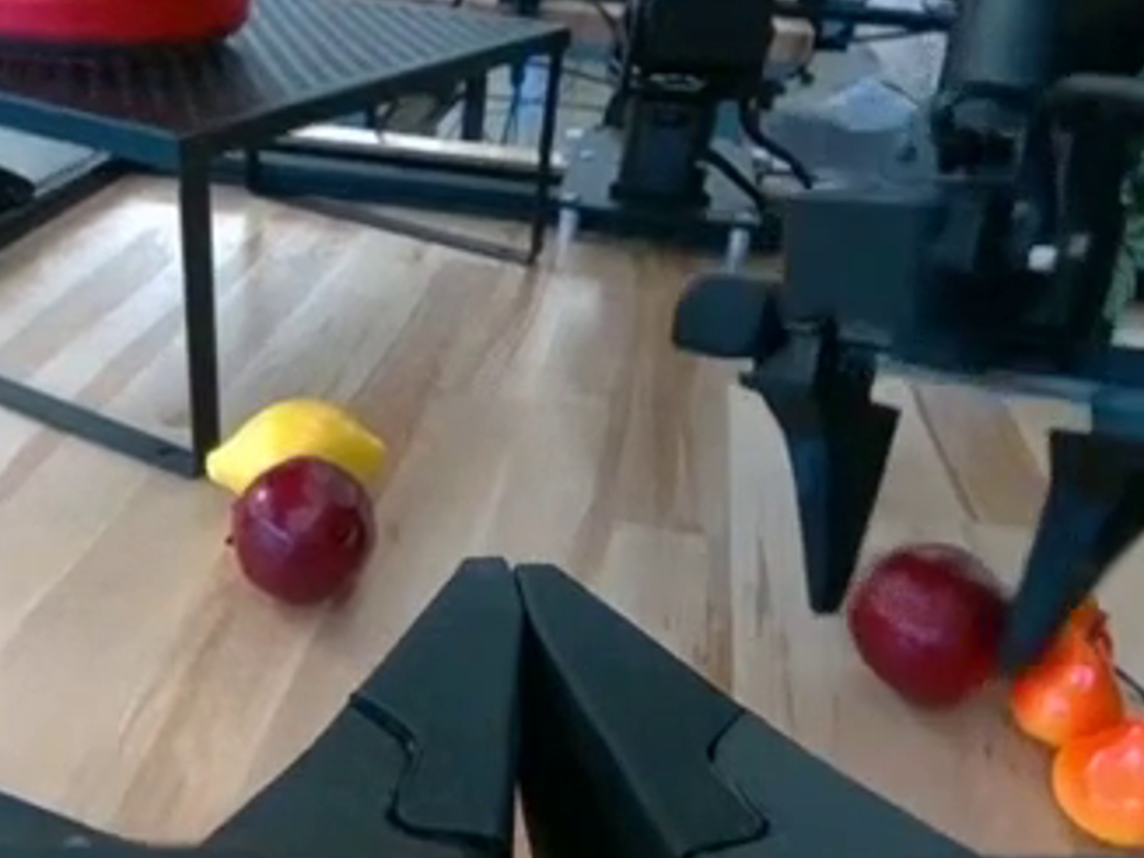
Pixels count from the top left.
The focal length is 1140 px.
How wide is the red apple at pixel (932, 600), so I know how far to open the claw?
I'd put it at 4.7 centimeters.
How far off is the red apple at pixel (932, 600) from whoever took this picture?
I'd say 34.8 centimeters.
